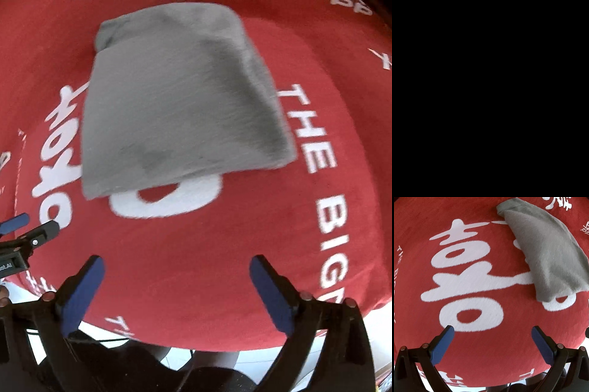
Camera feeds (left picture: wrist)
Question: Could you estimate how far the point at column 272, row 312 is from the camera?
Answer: 7.6 centimetres

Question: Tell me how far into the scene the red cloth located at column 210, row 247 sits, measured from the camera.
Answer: 15.6 centimetres

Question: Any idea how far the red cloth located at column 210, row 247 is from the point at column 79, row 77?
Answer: 38.9 centimetres

